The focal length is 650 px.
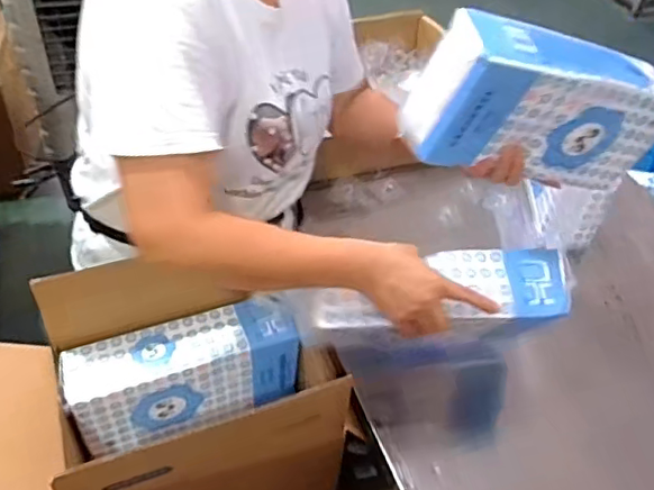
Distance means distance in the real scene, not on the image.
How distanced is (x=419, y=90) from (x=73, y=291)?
0.543 metres

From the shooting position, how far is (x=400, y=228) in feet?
4.285

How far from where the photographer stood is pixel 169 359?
0.934 m

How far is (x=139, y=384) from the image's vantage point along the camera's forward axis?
90.5 centimetres

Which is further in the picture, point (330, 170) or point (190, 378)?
point (330, 170)

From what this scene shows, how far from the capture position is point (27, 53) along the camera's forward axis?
6.049ft

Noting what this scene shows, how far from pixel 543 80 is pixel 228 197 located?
0.411 meters

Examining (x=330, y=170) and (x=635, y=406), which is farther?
(x=330, y=170)

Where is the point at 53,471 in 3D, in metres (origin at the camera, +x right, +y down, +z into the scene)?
(-0.330, 0.273, 0.789)

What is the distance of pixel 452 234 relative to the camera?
1256mm

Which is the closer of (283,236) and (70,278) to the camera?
(283,236)

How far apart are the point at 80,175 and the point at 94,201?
0.259 ft

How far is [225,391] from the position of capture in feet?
3.288

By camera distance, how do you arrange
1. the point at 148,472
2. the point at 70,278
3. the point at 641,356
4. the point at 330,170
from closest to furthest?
the point at 148,472 < the point at 70,278 < the point at 641,356 < the point at 330,170

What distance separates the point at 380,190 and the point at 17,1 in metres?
1.192

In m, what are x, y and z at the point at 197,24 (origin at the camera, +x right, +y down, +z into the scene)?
(-0.135, -0.229, 0.678)

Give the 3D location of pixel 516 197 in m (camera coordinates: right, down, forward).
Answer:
(0.377, -0.095, 1.300)

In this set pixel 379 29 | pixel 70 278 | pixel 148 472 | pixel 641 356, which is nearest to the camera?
pixel 148 472

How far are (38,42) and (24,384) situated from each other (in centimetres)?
132.8

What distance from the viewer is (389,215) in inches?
51.43

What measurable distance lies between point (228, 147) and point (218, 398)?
42.3cm

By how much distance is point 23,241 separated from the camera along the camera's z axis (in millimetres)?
2441

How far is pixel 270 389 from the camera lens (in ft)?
3.410
